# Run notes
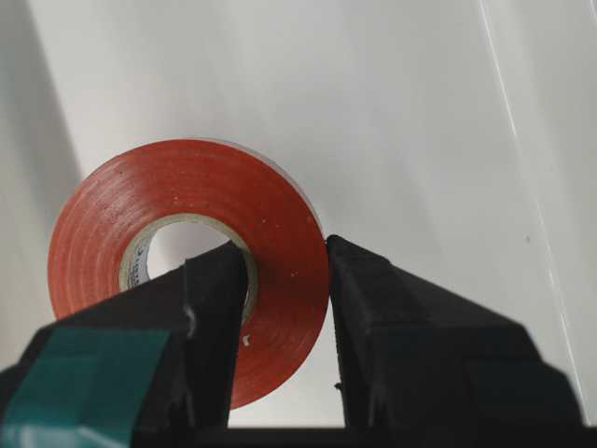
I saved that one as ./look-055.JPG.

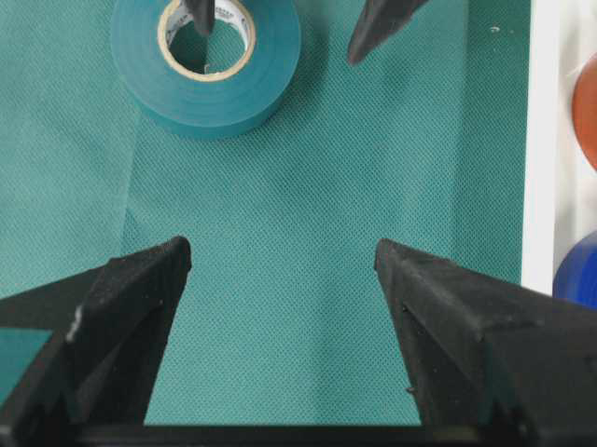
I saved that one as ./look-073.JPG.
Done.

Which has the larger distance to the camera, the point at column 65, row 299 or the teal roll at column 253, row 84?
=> The teal roll at column 253, row 84
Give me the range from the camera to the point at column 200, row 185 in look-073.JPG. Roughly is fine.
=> 24 cm
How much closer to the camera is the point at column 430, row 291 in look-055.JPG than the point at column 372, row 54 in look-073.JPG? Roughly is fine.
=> 15 cm
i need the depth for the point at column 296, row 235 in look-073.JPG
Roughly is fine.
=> 24 cm
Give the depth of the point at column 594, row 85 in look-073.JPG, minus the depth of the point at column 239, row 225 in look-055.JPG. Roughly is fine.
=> 10 cm
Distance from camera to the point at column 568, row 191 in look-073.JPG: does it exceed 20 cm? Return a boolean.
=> True
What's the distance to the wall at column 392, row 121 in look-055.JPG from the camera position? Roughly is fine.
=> 23 cm
